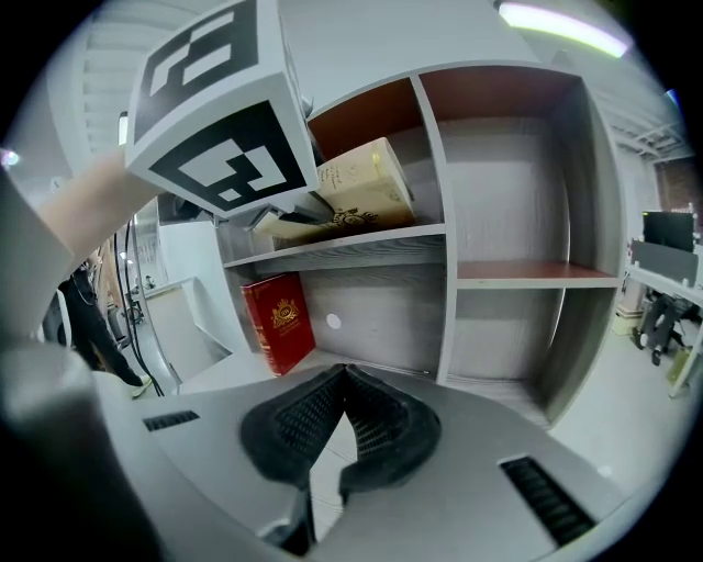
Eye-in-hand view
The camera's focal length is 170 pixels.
[request] At what distance from the camera does the red book located at (277, 322) appear? Write numbers in words.
[reply] Forty-two centimetres
[request] At what distance from the camera does the spot at (298, 386) appear? Write numbers in words.
[reply] Eight centimetres
[request] At what distance from the camera does the spot at (253, 364) appear? Write numbers in words.
[reply] Forty-eight centimetres
